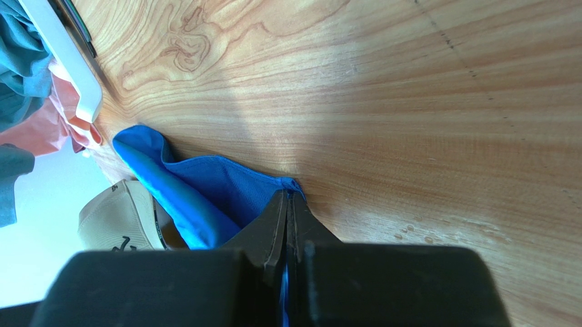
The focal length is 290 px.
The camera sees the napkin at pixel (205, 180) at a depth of 8 inches.
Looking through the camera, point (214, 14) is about 5 inches away.
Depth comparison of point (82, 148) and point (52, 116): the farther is point (82, 148).
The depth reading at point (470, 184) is 3 inches.
